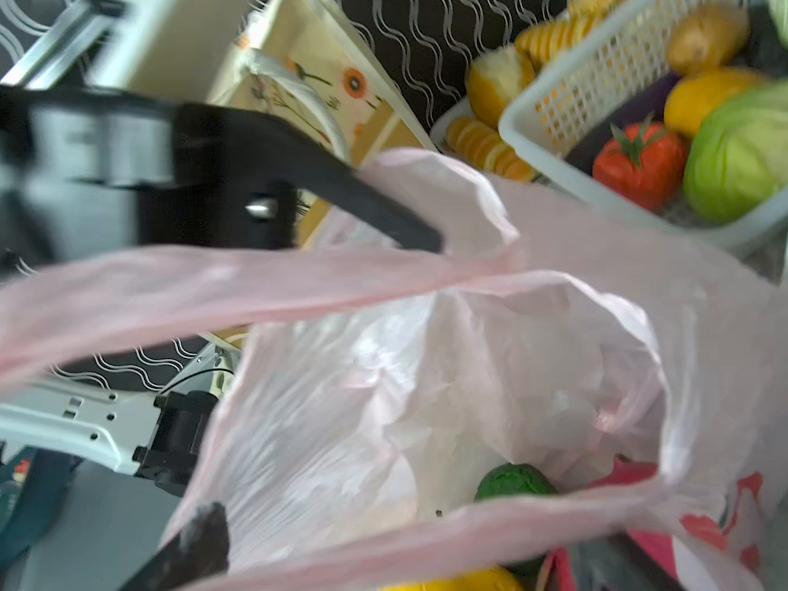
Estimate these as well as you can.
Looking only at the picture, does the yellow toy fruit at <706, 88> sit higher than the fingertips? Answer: yes
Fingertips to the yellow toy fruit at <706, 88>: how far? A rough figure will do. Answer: 17 in
